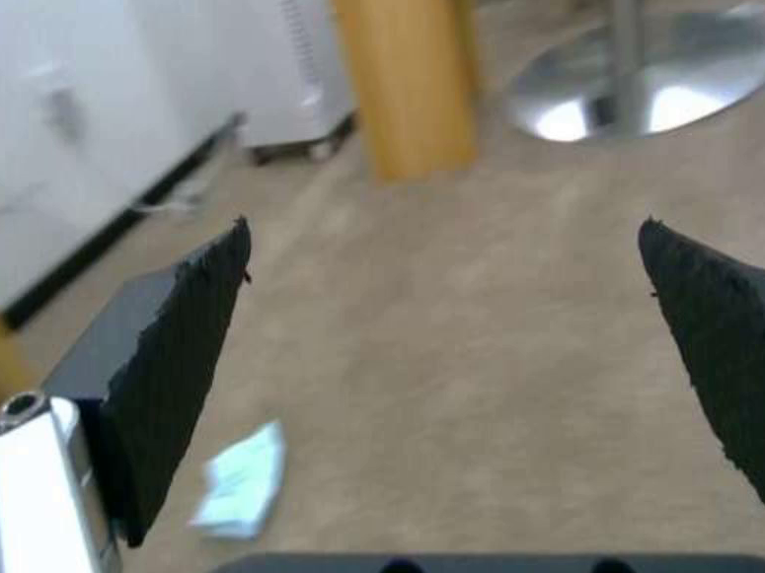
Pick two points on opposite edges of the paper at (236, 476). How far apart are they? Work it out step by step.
Real span: about 10.4 cm
Opposite edges: (206, 468), (280, 489)
Apparent span = sqrt((280 - 206)^2 + (489 - 468)^2) = 77 px
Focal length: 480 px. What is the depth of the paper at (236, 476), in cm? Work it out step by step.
Depth = focal length * real span / apparent span = 480 * 10.4 / 77 = 64.8 cm
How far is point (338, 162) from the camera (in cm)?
127.5
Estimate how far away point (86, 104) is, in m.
1.327
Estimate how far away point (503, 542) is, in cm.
47.1
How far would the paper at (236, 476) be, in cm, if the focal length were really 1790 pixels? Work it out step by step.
Depth = focal length * real span / apparent span = 1790 * 10.4 / 77 = 241.8 cm
